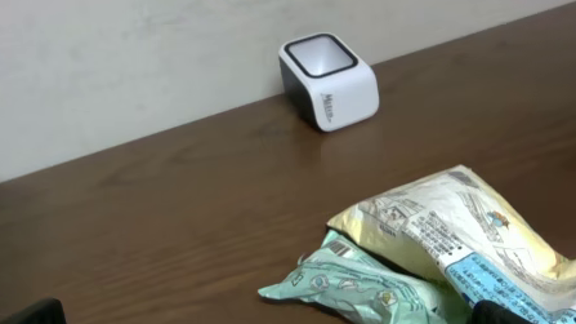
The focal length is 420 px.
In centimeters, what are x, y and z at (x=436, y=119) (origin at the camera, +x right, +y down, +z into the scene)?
(17.1, -4.9, 49.9)

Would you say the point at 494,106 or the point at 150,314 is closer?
the point at 150,314

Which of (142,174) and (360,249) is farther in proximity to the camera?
(142,174)

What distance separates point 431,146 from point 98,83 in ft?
1.34

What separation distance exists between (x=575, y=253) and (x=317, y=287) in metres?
0.19

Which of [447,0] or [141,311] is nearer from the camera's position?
[141,311]

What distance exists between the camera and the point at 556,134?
0.44m

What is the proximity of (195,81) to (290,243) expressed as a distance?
0.31m

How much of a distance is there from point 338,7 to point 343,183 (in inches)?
12.30

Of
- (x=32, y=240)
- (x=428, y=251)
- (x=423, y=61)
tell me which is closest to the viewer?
(x=428, y=251)

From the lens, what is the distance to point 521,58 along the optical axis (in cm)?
61.5

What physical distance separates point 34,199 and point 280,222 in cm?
30.8

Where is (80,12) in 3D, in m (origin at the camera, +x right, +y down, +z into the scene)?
(-0.248, -0.178, 0.487)

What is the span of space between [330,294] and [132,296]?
162 mm

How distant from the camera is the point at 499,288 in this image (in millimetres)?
212

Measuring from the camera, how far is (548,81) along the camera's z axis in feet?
1.77

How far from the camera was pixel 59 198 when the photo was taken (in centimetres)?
46.7

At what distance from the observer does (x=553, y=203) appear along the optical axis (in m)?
0.35

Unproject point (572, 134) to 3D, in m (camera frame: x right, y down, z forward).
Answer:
(0.283, -0.027, 0.434)

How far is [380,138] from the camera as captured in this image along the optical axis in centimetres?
48.0

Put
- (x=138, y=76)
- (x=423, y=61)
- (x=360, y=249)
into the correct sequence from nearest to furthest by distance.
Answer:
1. (x=360, y=249)
2. (x=138, y=76)
3. (x=423, y=61)

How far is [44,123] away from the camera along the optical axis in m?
0.52

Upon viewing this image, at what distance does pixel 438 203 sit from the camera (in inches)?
10.97
